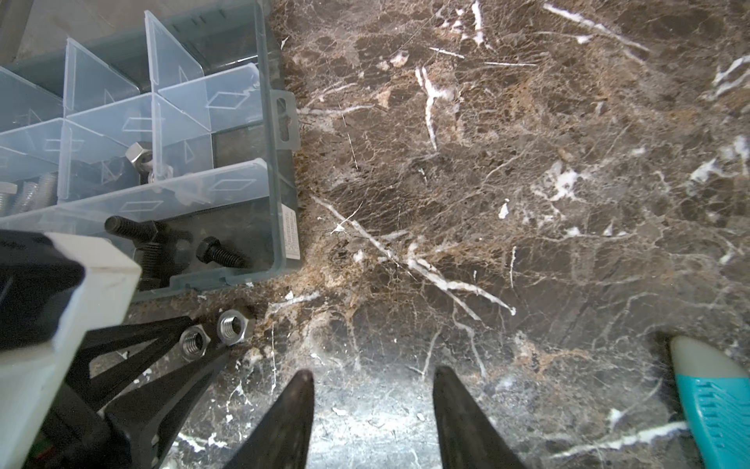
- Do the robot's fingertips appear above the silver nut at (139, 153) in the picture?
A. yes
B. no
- B
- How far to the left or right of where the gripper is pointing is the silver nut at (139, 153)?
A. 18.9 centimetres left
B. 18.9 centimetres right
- A
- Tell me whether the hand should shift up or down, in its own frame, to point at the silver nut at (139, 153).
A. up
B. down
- A
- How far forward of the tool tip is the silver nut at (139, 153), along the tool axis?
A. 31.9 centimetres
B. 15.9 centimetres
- B
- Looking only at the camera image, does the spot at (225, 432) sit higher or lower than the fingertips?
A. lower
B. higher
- A
